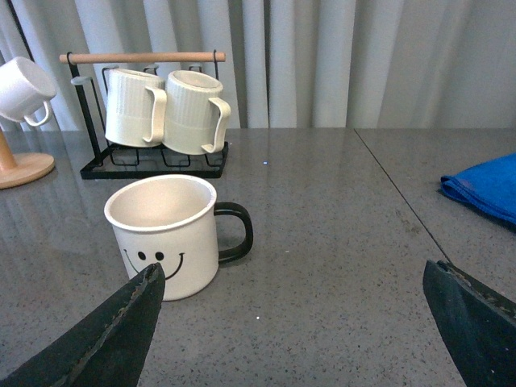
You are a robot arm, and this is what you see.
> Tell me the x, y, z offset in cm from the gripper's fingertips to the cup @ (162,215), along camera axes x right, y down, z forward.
(-10.6, -0.4, 22.7)
